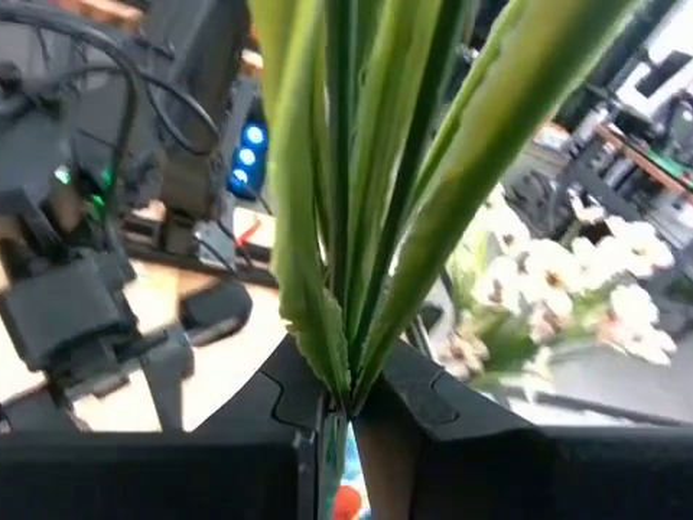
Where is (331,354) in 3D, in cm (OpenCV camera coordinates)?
(-0.3, 1.6, 7.8)

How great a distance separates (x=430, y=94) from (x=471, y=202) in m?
0.017

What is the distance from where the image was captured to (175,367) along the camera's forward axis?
0.258 m

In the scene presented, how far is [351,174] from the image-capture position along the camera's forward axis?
74 millimetres

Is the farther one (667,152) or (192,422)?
(667,152)

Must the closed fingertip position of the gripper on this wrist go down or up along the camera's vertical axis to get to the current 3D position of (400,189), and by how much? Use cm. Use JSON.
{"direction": "up", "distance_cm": 2.8}

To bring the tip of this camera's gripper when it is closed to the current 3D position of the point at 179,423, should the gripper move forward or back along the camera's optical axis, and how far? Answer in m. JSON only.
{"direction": "forward", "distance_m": 0.152}

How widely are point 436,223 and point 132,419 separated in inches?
18.46

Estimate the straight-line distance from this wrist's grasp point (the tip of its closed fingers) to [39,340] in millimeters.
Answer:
162

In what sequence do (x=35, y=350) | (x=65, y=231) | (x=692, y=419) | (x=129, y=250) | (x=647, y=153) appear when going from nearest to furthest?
1. (x=35, y=350)
2. (x=65, y=231)
3. (x=129, y=250)
4. (x=692, y=419)
5. (x=647, y=153)

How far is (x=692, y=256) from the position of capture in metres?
3.025

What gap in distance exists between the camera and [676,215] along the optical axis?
10.235 ft

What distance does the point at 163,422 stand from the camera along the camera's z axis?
0.256m

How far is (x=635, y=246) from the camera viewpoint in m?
0.302

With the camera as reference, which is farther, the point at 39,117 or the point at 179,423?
the point at 179,423

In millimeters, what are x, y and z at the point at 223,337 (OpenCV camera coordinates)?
(-80, 50, 296)

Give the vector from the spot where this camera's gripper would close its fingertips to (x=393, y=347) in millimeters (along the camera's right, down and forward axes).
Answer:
(9, -2, -26)

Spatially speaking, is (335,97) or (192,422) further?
(192,422)

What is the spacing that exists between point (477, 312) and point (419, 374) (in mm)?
271

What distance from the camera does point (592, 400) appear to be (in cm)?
241.1

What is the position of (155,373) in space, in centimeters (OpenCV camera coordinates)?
(-10.7, 6.3, 25.2)

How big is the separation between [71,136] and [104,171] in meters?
0.050

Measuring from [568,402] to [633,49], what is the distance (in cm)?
333.5

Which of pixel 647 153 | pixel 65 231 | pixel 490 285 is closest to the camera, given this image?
pixel 65 231

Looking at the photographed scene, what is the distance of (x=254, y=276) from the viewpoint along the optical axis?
26.58 inches

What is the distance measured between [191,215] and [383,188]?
56.4 cm

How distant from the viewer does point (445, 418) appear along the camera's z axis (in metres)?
0.062
